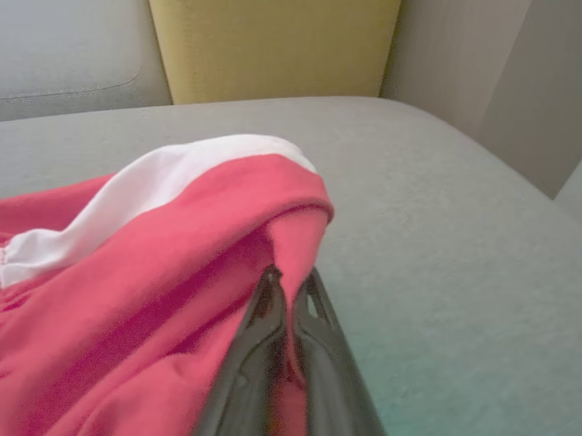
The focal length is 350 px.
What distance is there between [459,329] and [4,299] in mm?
187

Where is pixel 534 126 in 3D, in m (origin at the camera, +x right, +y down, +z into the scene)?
(0.300, -0.113, 0.442)

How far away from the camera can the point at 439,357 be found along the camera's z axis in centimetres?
15.6

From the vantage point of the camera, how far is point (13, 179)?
0.739ft

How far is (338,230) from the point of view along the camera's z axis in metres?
0.21

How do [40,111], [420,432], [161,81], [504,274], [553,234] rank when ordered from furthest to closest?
[161,81], [40,111], [553,234], [504,274], [420,432]

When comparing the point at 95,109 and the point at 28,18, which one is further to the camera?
the point at 28,18

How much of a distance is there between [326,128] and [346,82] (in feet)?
0.73

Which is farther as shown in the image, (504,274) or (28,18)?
(28,18)

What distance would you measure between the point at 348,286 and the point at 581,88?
44.4 cm

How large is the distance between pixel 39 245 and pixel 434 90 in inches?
18.59

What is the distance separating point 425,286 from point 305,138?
0.557 ft

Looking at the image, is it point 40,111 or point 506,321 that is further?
point 40,111

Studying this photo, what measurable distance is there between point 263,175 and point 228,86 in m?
0.40

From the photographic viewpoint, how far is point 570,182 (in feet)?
1.74

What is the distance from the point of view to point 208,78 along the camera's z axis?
45.9cm

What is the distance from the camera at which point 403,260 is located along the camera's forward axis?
0.654 ft

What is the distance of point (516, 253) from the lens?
212 millimetres

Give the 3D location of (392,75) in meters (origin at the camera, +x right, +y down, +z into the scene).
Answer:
(0.148, -0.208, 0.533)

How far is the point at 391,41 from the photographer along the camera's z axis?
1.683 ft

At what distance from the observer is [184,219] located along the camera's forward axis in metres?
0.10

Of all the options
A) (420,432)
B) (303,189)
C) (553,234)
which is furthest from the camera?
(553,234)

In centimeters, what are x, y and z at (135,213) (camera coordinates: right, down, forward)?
(-5.3, -0.2, 11.9)
